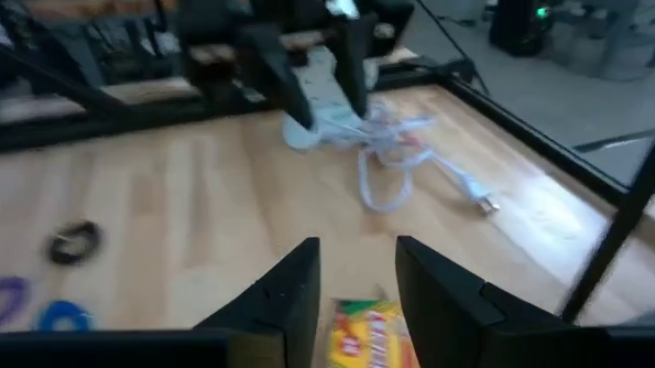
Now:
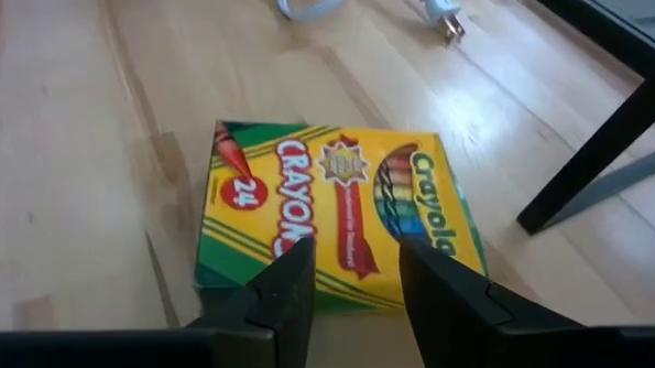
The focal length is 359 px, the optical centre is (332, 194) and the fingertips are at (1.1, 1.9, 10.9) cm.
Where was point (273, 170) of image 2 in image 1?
[364, 331]
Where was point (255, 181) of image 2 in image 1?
[355, 338]
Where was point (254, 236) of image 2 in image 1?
out of view
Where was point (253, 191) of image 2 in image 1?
[355, 345]
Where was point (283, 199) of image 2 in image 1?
[370, 350]
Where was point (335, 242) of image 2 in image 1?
out of view
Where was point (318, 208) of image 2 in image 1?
[389, 356]
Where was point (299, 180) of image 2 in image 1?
[379, 337]
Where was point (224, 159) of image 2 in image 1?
[338, 325]
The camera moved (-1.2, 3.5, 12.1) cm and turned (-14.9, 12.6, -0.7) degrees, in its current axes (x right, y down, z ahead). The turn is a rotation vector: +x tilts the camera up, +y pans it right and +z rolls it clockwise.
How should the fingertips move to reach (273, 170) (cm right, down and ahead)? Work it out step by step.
In image 1: (364, 331)
Lens distortion: small
Corrected for the turn = (364, 331) rotated by (14.9, -12.6, 0.7) degrees = (284, 232)
Shift in y = 232 - 170 = 62 px
Pixels from centre = 232 - 194 = 38 px
Depth = (focal length · move down - pixels from centre · move ahead) / shift = (359 · 3.5 - 38 · 12.1) / 62 = (1256.5 - 459.8) / 62 = 796.7 / 62 = 12.9 cm
Right of the camera = (x - centre x) · depth / focal length = (273 - 332) · 12.9 / 359 = -2.1 cm
Down from the camera = (y - centre y) · depth / focal length = (170 - 194) · 12.9 / 359 = -0.9 cm
From the fingertips = (right, down, depth) - fingertips = (-2.1, -0.9, 12.9) - (1.1, 1.9, 10.9) = (-3.2, -2.8, 2.0) cm
Is that point where the fingertips would close? no
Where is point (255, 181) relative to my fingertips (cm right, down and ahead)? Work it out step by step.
In image 1: (355, 338)
Lens distortion: small
Corrected for the turn = (355, 338) rotated by (14.9, -12.6, 0.7) degrees = (275, 238)
Shift in y = 238 - 181 = 57 px
Pixels from centre = 238 - 194 = 44 px
Depth = (focal length · move down - pixels from centre · move ahead) / shift = (359 · 3.5 - 44 · 12.1) / 57 = (1256.5 - 532.4) / 57 = 724.1 / 57 = 12.7 cm
Right of the camera = (x - centre x) · depth / focal length = (255 - 332) · 12.7 / 359 = -2.7 cm
Down from the camera = (y - centre y) · depth / focal length = (181 - 194) · 12.7 / 359 = -0.5 cm
From the fingertips = (right, down, depth) - fingertips = (-2.7, -0.5, 12.7) - (1.1, 1.9, 10.9) = (-3.8, -2.4, 1.8) cm
Is that point where the fingertips would close? no
